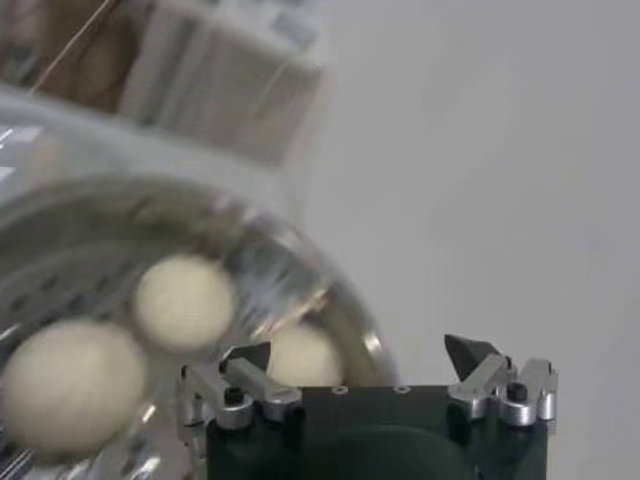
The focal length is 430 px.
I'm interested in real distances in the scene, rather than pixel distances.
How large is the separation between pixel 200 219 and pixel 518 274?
0.344 metres

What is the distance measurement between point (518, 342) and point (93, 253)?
422 mm

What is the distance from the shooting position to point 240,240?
1.297ft

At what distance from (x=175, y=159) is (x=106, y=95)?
0.950 metres

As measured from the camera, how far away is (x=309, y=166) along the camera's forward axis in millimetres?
804

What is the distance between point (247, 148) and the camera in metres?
1.001

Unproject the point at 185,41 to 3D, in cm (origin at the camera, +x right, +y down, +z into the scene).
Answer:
(-39.3, -58.3, 128.4)

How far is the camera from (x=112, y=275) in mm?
346

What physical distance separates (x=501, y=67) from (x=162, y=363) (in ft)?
1.672

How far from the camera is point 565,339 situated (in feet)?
1.373

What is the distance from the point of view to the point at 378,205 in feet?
2.152

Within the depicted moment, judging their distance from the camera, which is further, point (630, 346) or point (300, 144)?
point (300, 144)

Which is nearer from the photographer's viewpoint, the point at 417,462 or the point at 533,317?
the point at 417,462

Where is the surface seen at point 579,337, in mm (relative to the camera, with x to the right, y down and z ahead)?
(256, 96, 408)

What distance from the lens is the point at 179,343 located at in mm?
322

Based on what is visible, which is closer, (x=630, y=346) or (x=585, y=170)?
(x=630, y=346)

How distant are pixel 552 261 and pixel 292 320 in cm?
28.1

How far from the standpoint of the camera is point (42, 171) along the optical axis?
0.566 m

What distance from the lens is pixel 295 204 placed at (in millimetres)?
820

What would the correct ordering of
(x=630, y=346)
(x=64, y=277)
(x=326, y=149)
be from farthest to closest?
(x=326, y=149), (x=630, y=346), (x=64, y=277)

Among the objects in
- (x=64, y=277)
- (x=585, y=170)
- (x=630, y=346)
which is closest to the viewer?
(x=64, y=277)

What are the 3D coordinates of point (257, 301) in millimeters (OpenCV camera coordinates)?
(-58, 58, 402)

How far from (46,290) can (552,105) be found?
0.520 metres
